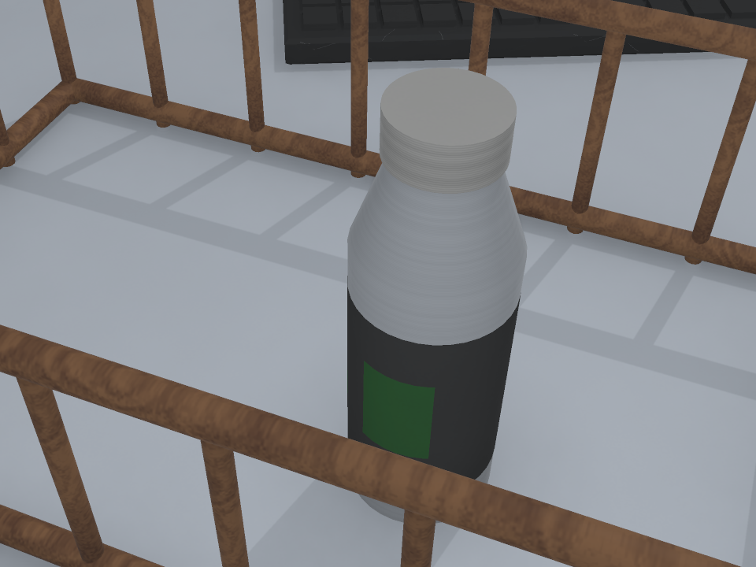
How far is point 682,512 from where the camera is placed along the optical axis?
0.302 meters

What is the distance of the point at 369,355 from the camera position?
0.834 feet

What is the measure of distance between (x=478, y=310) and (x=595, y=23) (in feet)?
0.460

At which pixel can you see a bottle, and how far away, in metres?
(435, 276), 0.228 metres

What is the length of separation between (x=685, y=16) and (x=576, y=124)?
0.125 m

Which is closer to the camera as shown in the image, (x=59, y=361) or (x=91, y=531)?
(x=59, y=361)

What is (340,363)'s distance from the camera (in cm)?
34.2

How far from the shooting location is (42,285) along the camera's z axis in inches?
14.40

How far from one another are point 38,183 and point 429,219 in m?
0.240

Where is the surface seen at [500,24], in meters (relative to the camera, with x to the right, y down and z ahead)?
(0.059, -0.125, 0.479)

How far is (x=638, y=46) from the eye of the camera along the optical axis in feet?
1.586

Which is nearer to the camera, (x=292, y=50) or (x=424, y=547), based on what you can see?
(x=424, y=547)

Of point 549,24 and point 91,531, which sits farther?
point 549,24

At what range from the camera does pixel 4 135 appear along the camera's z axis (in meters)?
0.406

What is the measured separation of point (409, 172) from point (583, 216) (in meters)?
0.183

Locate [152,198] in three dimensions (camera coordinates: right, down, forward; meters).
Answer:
(-0.091, -0.034, 0.402)

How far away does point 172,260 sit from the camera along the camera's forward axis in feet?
1.236

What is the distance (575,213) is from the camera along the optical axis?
15.17 inches
